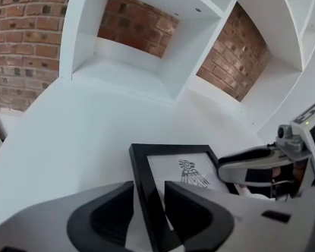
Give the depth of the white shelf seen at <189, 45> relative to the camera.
About 0.272 m
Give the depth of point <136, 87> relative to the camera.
About 0.271 m
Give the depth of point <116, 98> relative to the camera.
About 0.216 m
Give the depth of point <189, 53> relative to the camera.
About 0.270 m
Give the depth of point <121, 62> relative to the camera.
About 0.376 m
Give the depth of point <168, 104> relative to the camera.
About 0.307 m
